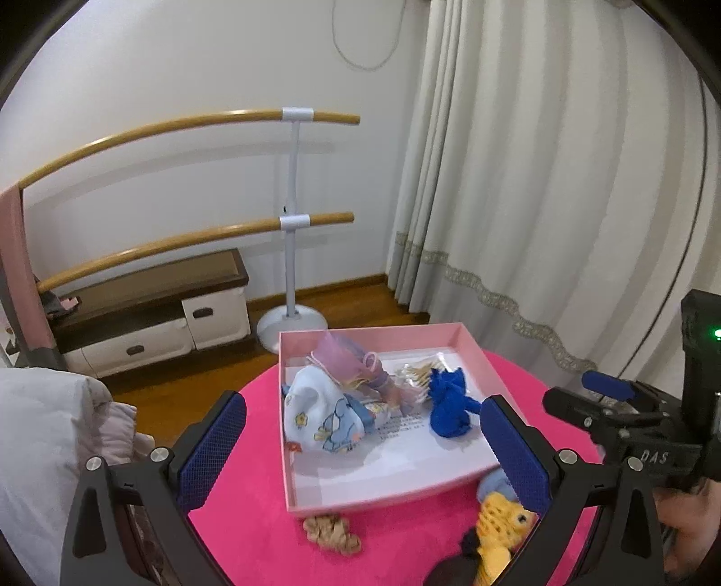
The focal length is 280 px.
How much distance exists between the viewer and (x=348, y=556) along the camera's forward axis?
0.223m

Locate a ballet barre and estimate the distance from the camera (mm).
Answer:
[293,216], 1239 mm

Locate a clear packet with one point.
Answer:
[417, 374]

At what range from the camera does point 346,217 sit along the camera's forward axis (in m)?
1.348

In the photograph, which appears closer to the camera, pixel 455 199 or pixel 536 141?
pixel 536 141

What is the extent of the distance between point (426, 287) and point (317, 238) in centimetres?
74.3

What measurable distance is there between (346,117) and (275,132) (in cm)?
38.3

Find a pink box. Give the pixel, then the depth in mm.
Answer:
(289,473), 287 mm

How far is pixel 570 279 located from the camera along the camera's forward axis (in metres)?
0.949

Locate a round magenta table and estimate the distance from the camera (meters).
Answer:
[253, 537], 0.223 meters

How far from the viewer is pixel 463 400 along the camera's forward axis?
361 mm

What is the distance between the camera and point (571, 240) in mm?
862

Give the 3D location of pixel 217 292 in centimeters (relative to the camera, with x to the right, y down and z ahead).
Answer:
(-67.6, -9.2, 120.1)

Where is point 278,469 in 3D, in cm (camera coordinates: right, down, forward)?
(-10.4, 19.0, 29.9)

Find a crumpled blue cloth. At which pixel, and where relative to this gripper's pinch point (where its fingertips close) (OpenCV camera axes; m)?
[449,406], offset (0.115, 0.092, 0.233)

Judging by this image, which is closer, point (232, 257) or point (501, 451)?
point (501, 451)

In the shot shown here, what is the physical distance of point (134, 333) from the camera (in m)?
1.017

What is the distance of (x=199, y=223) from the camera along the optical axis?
49.95 inches

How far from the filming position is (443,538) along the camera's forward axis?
24.5 cm

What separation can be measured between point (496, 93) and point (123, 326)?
1998 millimetres

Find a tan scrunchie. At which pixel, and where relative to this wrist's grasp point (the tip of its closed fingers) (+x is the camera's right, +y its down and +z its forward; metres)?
[331,534], offset (-0.035, 0.206, 0.110)

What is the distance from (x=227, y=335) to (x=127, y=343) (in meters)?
0.551

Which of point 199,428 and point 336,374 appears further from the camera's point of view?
point 336,374
